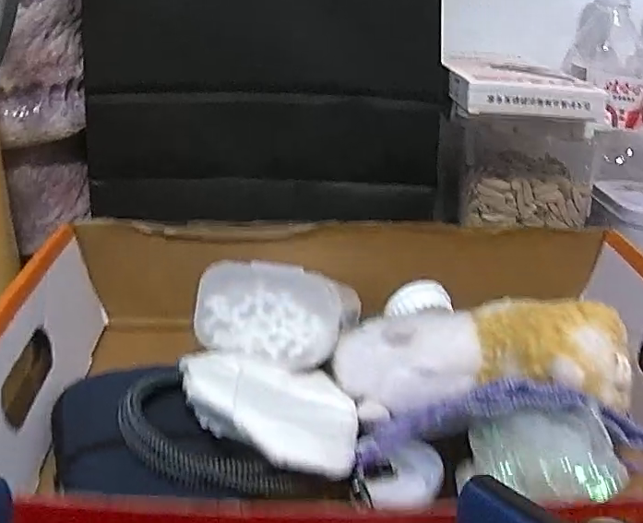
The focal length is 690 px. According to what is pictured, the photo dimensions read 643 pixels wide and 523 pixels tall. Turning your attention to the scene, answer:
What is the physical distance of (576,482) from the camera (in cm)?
20.5

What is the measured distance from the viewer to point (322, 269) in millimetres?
393

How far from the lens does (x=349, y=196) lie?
0.49 metres

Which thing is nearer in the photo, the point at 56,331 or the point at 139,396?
the point at 139,396

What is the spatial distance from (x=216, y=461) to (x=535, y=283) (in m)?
0.24

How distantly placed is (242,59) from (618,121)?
0.31m

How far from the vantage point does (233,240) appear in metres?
0.39

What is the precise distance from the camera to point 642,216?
1.548 feet

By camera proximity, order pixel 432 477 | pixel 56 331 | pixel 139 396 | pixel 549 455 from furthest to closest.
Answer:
pixel 56 331 > pixel 139 396 > pixel 432 477 > pixel 549 455

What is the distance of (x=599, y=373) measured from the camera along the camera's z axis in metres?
0.25

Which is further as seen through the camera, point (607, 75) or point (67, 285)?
point (607, 75)

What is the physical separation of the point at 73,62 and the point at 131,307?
203 mm

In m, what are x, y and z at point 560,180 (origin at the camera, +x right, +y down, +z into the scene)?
(0.175, -0.061, 0.479)

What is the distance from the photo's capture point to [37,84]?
0.45 metres

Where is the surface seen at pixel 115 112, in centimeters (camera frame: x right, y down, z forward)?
(-14.6, -10.9, 47.1)

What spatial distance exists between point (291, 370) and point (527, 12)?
0.40 metres

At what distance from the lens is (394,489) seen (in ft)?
0.79

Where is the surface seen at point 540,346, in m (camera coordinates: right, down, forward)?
(0.088, 0.032, 0.262)

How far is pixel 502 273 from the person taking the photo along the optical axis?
40.0cm

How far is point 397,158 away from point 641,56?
25.2 cm

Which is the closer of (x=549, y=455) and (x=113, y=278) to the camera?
(x=549, y=455)

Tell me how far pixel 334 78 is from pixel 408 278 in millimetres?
155

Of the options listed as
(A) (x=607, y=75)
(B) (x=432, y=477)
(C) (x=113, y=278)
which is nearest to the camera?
(B) (x=432, y=477)
